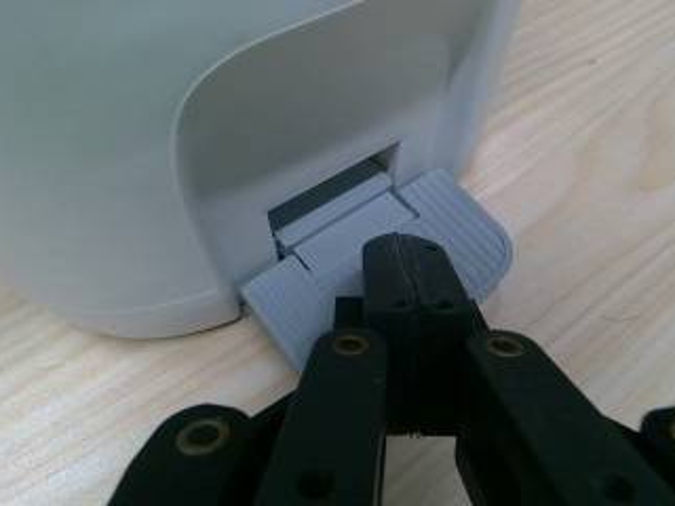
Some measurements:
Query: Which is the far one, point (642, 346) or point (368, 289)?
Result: point (642, 346)
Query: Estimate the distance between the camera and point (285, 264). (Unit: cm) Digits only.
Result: 12.0
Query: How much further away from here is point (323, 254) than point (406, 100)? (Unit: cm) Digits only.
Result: 2.0
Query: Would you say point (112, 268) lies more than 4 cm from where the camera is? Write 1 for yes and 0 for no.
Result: 1
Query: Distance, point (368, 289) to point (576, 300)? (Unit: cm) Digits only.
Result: 7.4
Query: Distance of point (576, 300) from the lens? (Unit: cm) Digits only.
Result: 12.5
